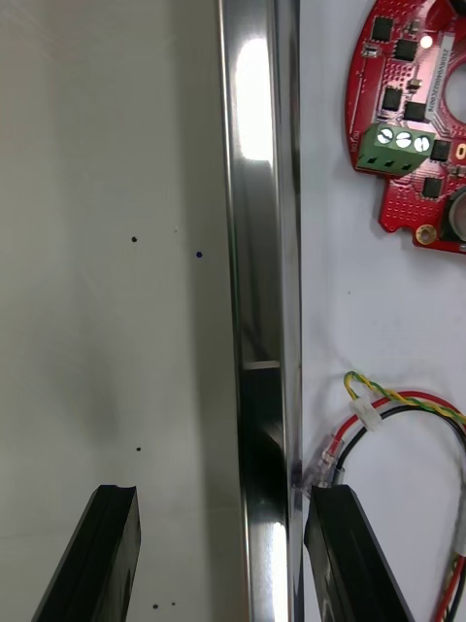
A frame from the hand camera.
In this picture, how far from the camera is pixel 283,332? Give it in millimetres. 89 mm or so.
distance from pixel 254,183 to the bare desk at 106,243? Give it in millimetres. Roughly 52 mm.
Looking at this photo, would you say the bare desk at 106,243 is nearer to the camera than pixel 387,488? Yes.
